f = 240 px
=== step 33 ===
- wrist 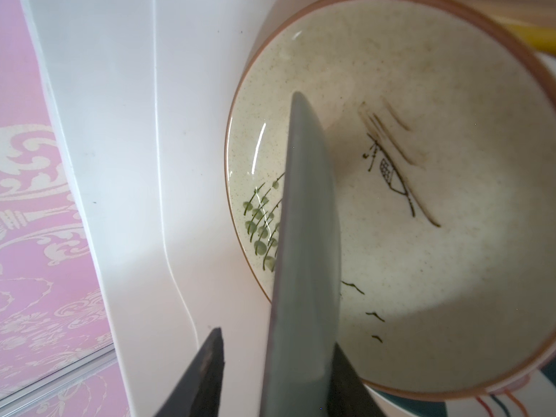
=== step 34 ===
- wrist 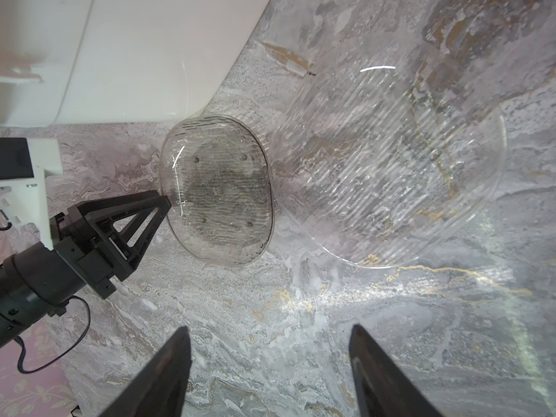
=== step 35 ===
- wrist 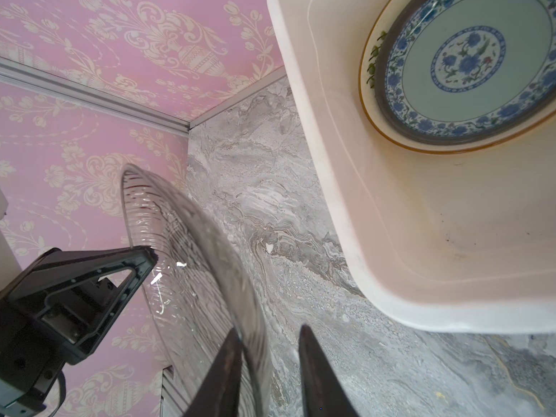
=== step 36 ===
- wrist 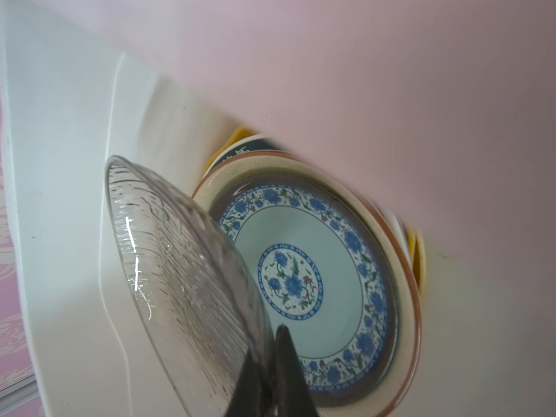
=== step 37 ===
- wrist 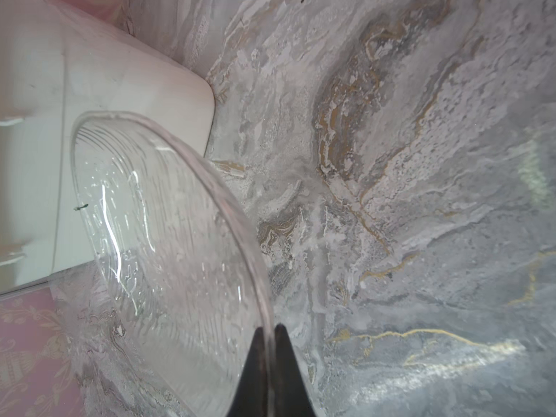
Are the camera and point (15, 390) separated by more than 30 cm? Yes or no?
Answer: yes
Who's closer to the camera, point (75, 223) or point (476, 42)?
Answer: point (476, 42)
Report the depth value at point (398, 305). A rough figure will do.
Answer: approx. 18 cm
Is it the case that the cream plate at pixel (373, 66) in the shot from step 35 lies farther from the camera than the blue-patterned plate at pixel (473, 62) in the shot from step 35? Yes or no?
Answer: yes
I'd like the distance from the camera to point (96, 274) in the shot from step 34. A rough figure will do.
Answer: approx. 22 cm
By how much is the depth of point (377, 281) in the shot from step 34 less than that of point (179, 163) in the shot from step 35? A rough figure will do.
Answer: 59 cm
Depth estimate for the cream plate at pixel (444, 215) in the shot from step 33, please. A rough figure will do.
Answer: approx. 11 cm
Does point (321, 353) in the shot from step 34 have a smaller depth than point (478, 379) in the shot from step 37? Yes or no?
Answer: no
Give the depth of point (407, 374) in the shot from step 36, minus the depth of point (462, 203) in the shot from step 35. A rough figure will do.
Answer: -14 cm
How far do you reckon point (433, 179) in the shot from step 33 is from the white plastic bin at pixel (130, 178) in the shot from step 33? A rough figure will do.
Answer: approx. 17 cm
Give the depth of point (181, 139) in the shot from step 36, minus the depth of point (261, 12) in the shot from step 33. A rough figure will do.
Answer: 6 cm
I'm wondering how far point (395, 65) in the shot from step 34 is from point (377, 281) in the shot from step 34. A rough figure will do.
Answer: approx. 16 cm
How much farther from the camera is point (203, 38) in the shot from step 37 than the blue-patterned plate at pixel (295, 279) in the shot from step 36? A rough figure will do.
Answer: 8 cm
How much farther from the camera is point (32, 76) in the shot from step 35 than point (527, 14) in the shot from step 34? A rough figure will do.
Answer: 38 cm
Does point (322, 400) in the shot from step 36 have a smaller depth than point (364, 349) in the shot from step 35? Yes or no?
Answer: yes
